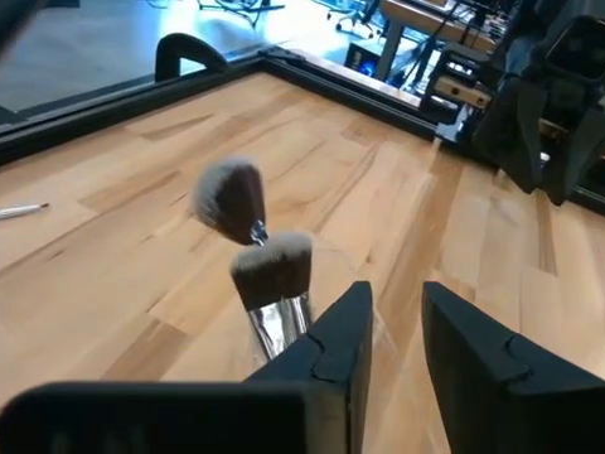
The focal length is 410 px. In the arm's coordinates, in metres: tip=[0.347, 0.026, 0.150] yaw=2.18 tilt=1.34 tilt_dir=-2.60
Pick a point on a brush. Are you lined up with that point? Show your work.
Brush: at (271, 266)
Where the gripper would land, going straight down: below the image
Gap right in the image: about -0.039 m
Gap up in the image: about 0.054 m
Image right, in the arm's axes = (cos(yaw), sin(yaw)) = (cos(2.18), sin(2.18)) = (-0.572, 0.820)
Image up, in the arm's axes = (-sin(yaw), cos(yaw)) = (-0.820, -0.572)
Move = gap right * image right + gap up * image up = -0.039 * (-0.572, 0.820) + 0.054 * (-0.820, -0.572) = (-0.022, -0.063) m
New position = tip + move = (0.347, 0.026) + (-0.022, -0.063) = (0.325, -0.037) m
Length of the move = sqrt((-0.022)^2 + (-0.063)^2) = 0.067 m
Lined up (within 0.02 m)? 0.067 >= 0.02, so no
